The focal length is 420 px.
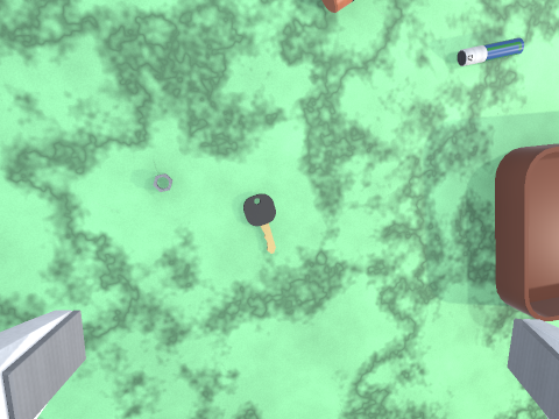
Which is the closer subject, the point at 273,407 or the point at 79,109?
the point at 79,109

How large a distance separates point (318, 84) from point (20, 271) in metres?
0.20

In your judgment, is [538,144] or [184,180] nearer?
[184,180]

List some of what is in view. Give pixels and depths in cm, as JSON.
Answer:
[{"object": "battery", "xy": [490, 51], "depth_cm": 26.4}, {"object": "key", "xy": [261, 217], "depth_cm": 25.9}, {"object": "nut", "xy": [158, 187], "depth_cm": 24.4}]

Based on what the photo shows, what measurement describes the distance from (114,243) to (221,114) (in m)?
0.10

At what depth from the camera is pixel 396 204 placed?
278 millimetres

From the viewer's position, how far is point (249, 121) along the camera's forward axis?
25.3 centimetres

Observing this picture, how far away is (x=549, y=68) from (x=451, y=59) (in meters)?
0.08

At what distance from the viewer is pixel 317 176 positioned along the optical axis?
0.871ft

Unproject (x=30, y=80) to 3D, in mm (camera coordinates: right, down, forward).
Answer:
(-133, -69, 229)

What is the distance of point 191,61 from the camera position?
24.2cm

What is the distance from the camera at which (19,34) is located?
0.737 feet

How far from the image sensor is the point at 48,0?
0.23 metres

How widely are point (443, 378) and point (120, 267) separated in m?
0.24

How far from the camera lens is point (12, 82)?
227 millimetres

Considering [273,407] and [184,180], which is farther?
[273,407]

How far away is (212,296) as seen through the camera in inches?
10.38

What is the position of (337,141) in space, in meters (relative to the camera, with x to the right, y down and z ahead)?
(0.037, -0.044, 0.265)
